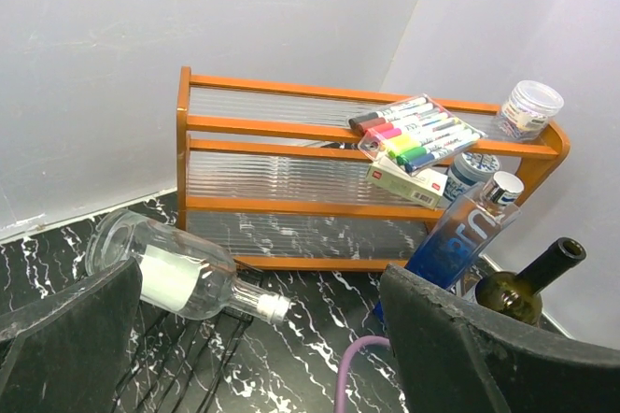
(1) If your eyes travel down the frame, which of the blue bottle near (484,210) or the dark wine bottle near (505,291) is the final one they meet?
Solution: The dark wine bottle.
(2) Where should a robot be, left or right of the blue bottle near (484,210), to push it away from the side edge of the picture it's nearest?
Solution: Right.
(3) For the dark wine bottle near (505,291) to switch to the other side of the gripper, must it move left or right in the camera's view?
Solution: Left.
